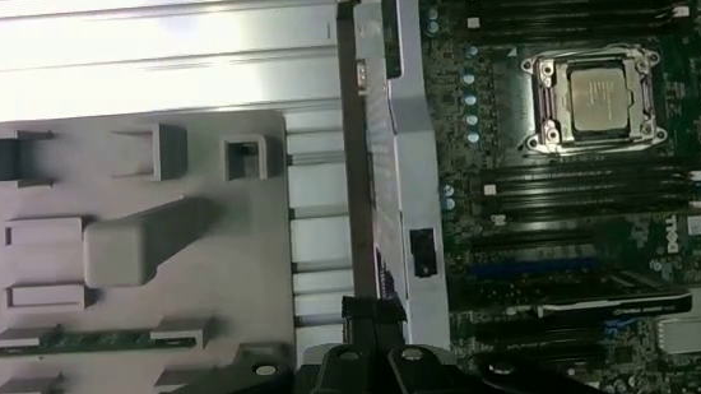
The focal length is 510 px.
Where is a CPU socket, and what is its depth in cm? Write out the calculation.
Pixel: (592, 93)
Edge pixels: (534, 104), (651, 96)
Apparent size = sqrt((651 - 534)**2 + (104 - 96)**2) = 117 px
Real size ~ 8.5 cm
Depth = focal length * real size / apparent size = 510 * 8.5 / 117 = 37.1 cm
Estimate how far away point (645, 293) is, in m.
0.29
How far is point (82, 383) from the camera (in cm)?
35.8
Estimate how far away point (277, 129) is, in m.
0.37
